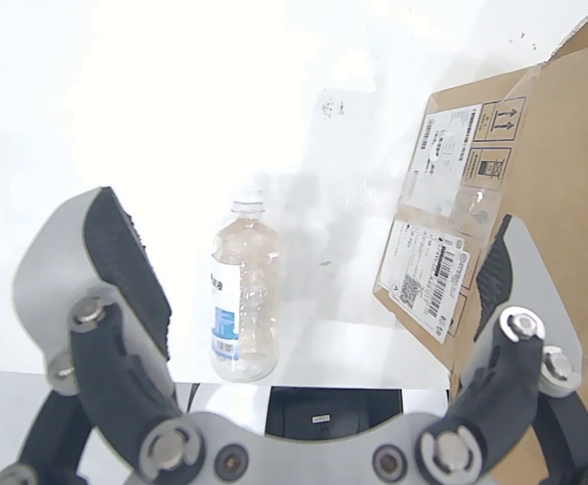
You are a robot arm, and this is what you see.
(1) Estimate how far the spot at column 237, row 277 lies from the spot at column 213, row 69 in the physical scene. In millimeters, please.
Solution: Approximately 201 mm.
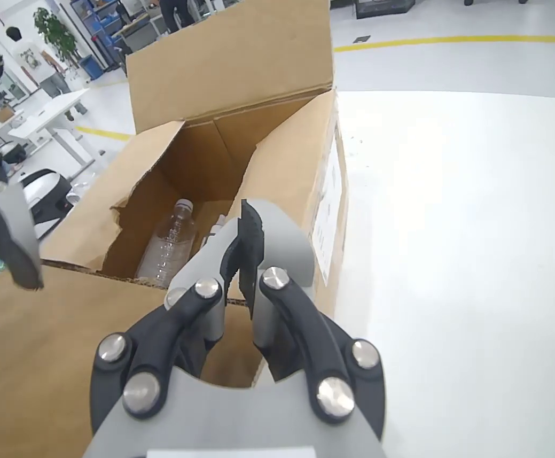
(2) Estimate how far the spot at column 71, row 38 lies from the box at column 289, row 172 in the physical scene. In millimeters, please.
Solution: Approximately 7039 mm.
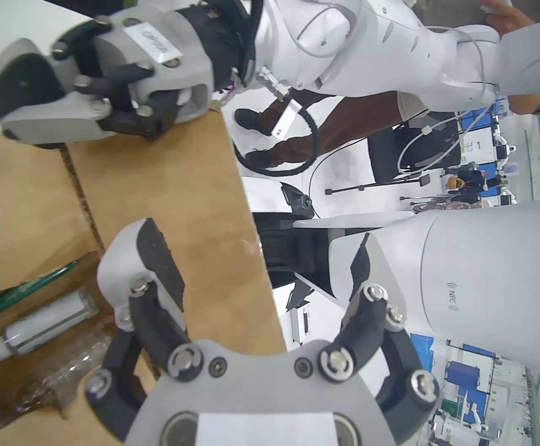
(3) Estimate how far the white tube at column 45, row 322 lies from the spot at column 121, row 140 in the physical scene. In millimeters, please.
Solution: Approximately 234 mm.
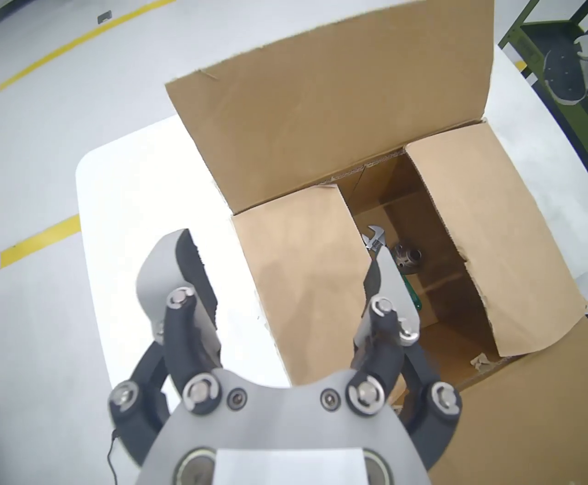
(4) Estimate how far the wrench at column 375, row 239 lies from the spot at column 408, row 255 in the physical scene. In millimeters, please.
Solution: Approximately 55 mm.
